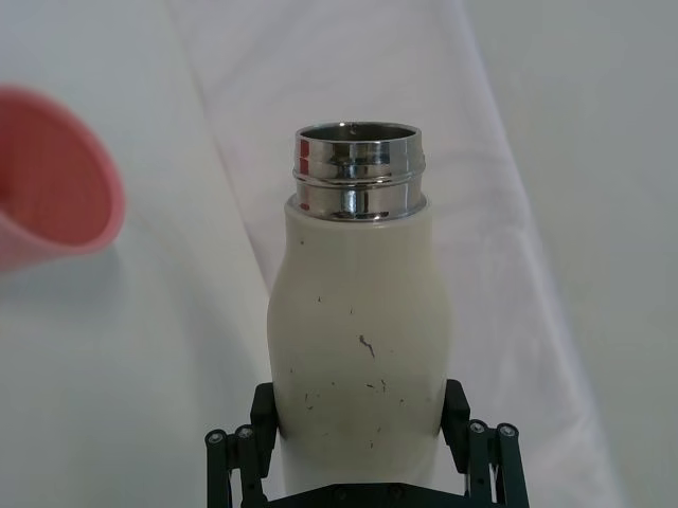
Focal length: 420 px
Query: How much distance lies between pixel (482, 126) and the cup lid at pixel (47, 180), point to point? Use centimetres. Answer in a sentence.
Result: As the crow flies, pixel (482, 126) to the cup lid at pixel (47, 180) is 36.2 cm.
Query: Need depth of pixel (138, 155) from the camera. Use centimetres. Answer in a sentence.
Result: The camera sees pixel (138, 155) at a depth of 34.6 cm.
Query: Where along the depth axis is the cup lid at pixel (47, 180), counting from the camera? Use centimetres. Answer in a sentence.
Result: The cup lid at pixel (47, 180) is at a depth of 19.0 cm.
Query: How far is pixel (583, 329) located from pixel (285, 120)? Use centimetres. Answer in a sentence.
Result: The vector from pixel (583, 329) to pixel (285, 120) has a length of 39.1 cm.
Query: Can you tell how far pixel (286, 428) is from the camera? Use centimetres. Answer in a sentence.
Result: The range from the camera to pixel (286, 428) is 15.0 cm.
Query: depth of pixel (583, 329)
Use centimetres. Answer in a sentence.
Result: The distance from the camera to pixel (583, 329) comes out to 43.9 cm.
Query: Roughly how far is pixel (286, 428) from pixel (662, 259) in the actual scene? Use centimetres. Answer in a sentence.
Result: The distance of pixel (286, 428) from pixel (662, 259) is about 44.9 cm.
Query: Estimate depth: pixel (285, 120). Use centimetres. Answer in a sentence.
Result: The distance from the camera to pixel (285, 120) comes out to 45.5 cm.
